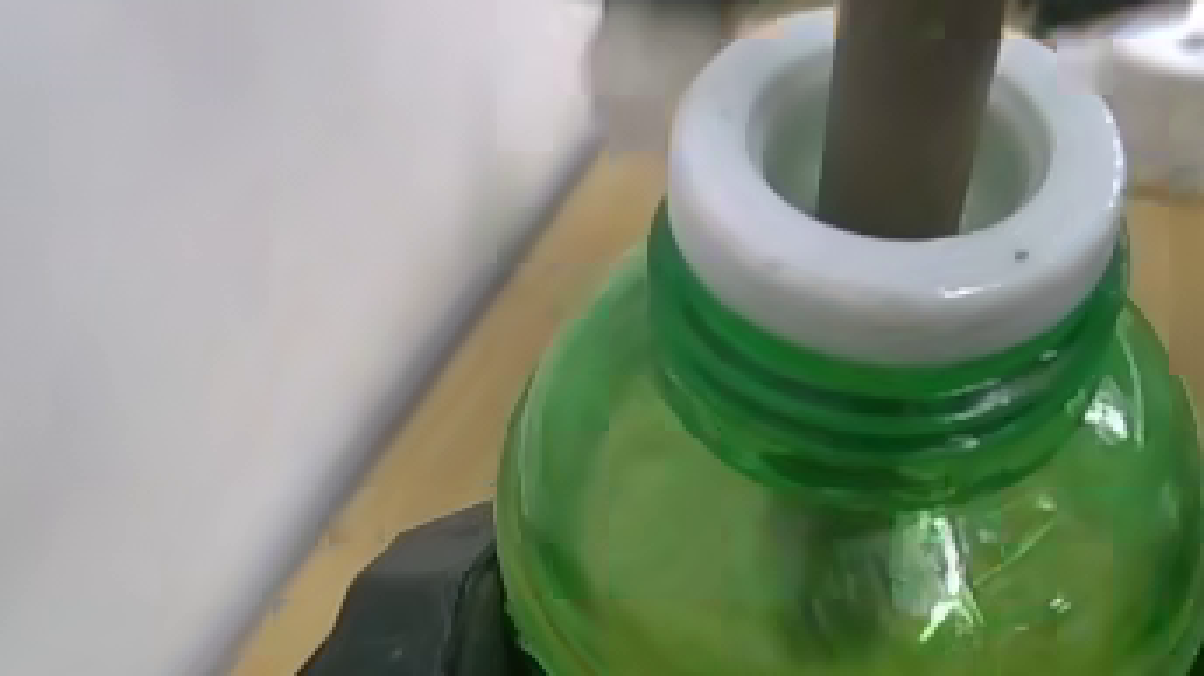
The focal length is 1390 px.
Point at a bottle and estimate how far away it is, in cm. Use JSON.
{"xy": [855, 509], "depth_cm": 6.6}
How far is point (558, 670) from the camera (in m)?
0.075
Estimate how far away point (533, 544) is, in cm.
7.5
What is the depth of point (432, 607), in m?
0.075
